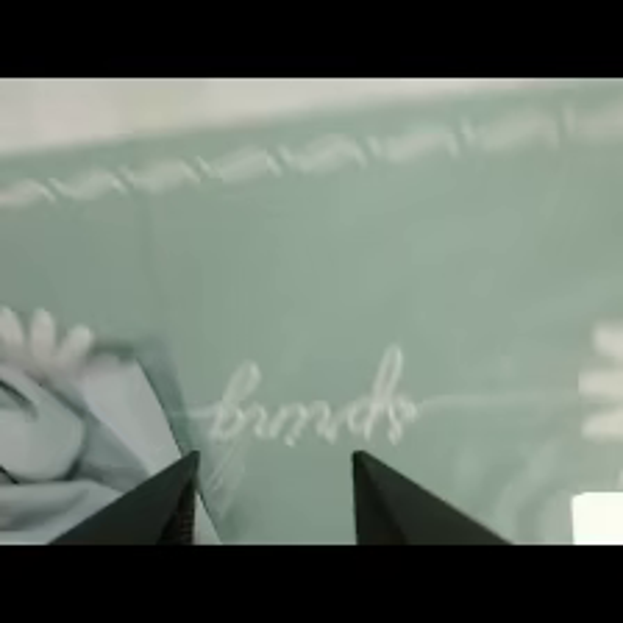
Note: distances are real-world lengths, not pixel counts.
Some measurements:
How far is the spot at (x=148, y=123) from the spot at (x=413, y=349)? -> That's roughly 0.155 metres.
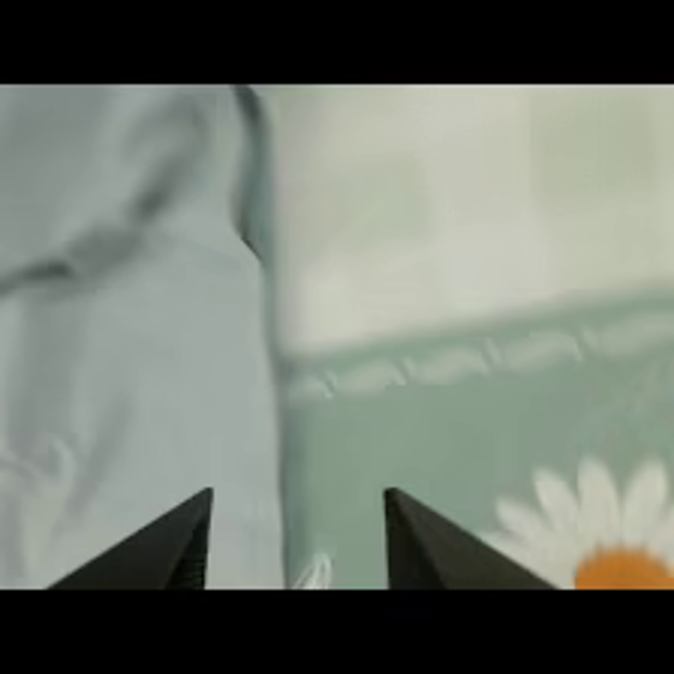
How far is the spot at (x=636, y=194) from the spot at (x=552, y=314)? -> That's roughly 0.054 metres.
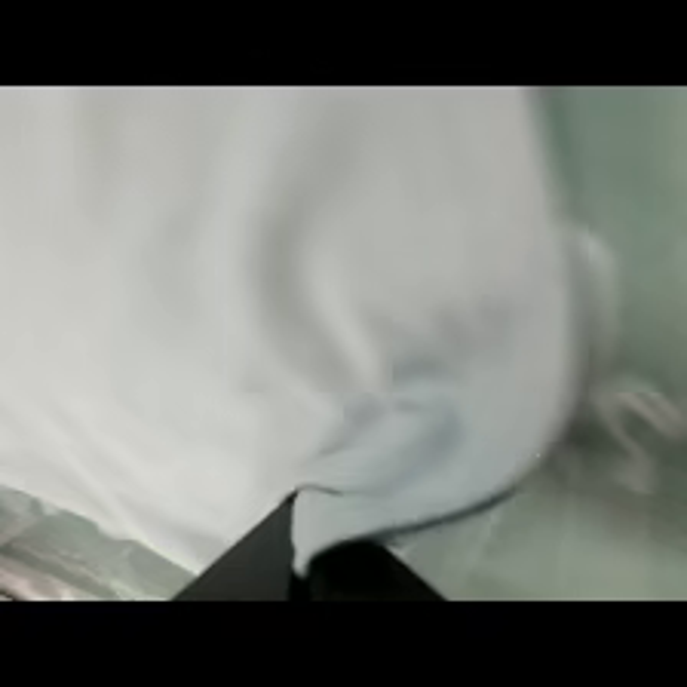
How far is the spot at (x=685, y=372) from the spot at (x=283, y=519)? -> That's roughly 0.096 metres.
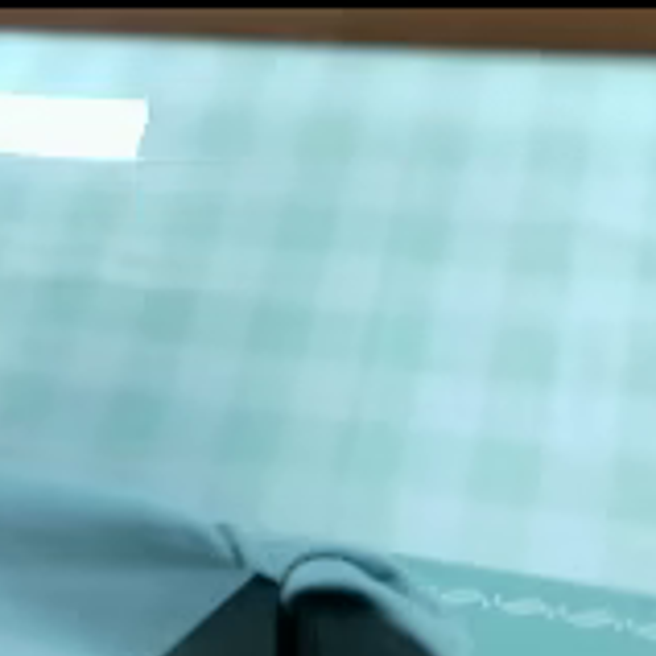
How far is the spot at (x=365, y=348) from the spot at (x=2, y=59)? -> That's roughly 0.382 metres.
